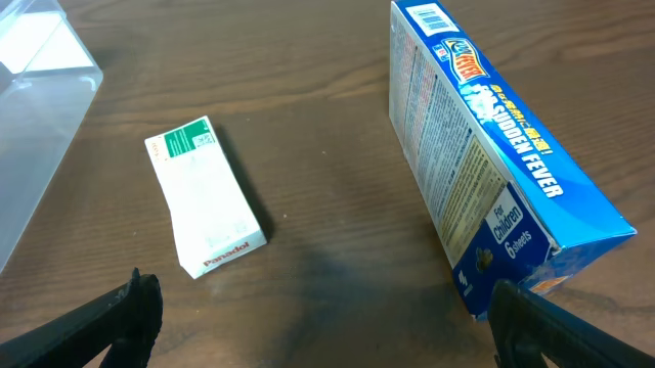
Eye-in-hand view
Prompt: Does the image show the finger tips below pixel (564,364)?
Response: no

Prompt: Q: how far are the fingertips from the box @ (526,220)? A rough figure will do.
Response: 0.07 m

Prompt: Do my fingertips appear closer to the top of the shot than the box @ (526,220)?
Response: no

